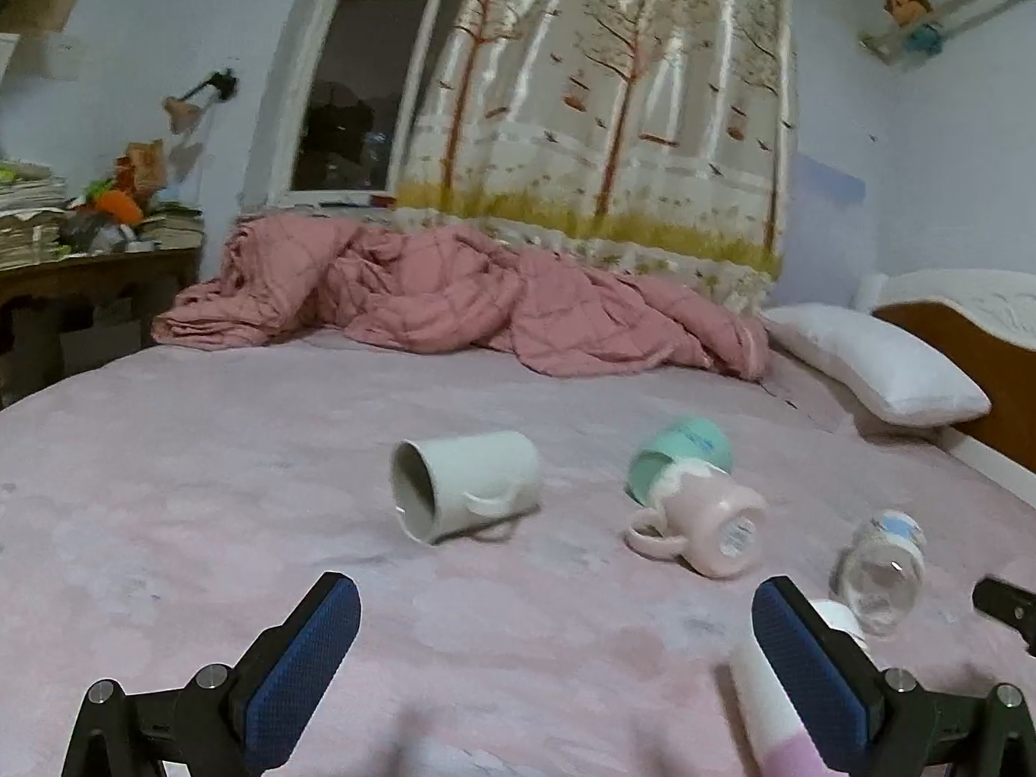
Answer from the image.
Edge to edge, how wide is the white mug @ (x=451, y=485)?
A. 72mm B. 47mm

A.

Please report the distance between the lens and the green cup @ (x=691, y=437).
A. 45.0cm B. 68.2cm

A.

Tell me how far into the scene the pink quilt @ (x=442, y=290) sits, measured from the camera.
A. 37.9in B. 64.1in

A.

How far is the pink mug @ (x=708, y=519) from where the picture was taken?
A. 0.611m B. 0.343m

B.

